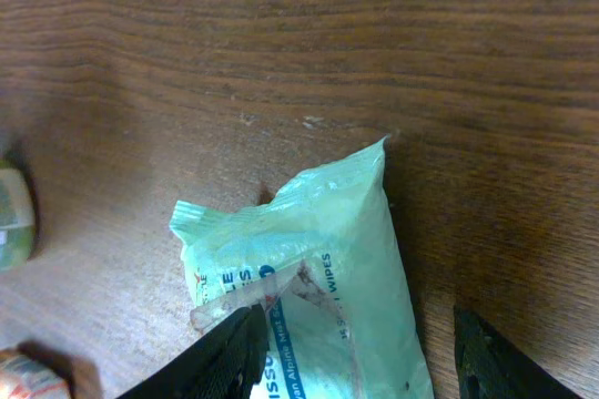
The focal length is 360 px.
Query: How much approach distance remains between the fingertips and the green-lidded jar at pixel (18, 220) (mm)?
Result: 100
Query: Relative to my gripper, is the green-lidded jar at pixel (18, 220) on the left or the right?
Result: left
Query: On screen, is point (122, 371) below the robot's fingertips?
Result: yes
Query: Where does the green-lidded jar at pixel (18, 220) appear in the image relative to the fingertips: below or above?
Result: above
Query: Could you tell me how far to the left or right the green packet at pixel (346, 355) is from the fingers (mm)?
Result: 1 to the left
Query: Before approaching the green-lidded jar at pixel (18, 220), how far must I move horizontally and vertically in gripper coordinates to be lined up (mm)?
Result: 184 to the left, then 21 down
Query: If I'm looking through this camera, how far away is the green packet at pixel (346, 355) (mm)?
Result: 89
